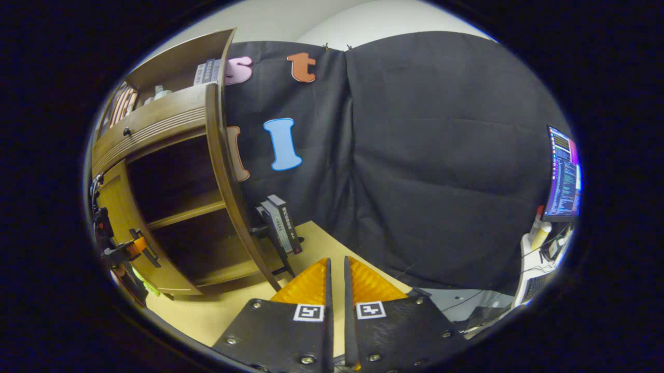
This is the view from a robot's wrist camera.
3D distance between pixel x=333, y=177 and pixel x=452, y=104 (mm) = 842
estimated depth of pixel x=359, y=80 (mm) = 835
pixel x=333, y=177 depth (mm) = 1058
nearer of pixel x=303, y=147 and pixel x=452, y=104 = pixel x=452, y=104
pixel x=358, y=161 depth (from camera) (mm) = 1052
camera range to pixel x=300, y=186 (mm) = 956
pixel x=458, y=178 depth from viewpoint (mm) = 597
